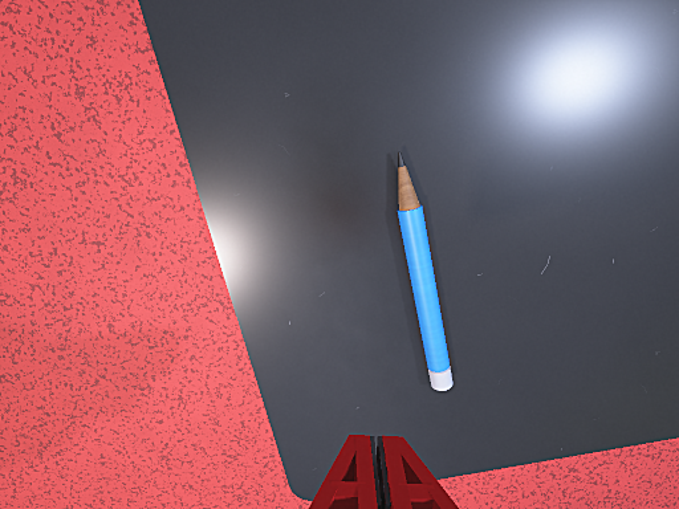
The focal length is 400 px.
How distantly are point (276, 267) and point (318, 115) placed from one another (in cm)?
7.5

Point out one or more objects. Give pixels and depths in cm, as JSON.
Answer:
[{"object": "marker", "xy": [423, 280], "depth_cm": 19.1}]

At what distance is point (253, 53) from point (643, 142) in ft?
0.60

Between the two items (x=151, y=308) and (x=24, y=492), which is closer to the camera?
(x=151, y=308)

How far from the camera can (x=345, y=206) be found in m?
0.19

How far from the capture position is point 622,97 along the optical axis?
179 mm

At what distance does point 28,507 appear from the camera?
0.24 meters

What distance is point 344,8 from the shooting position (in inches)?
6.53

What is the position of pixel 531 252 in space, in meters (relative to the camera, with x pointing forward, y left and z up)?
(0.200, -0.097, 0.001)

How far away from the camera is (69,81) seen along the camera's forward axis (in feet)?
0.56

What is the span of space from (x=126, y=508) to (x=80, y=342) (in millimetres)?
116

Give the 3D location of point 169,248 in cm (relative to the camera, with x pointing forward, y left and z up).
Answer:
(19.6, 8.4, 0.3)

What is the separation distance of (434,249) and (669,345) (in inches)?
5.72

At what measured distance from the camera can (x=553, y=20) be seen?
0.554 ft

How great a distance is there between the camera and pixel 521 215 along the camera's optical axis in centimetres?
19.5

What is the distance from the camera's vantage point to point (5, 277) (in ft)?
0.65

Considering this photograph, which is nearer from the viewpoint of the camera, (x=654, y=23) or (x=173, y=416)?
(x=654, y=23)
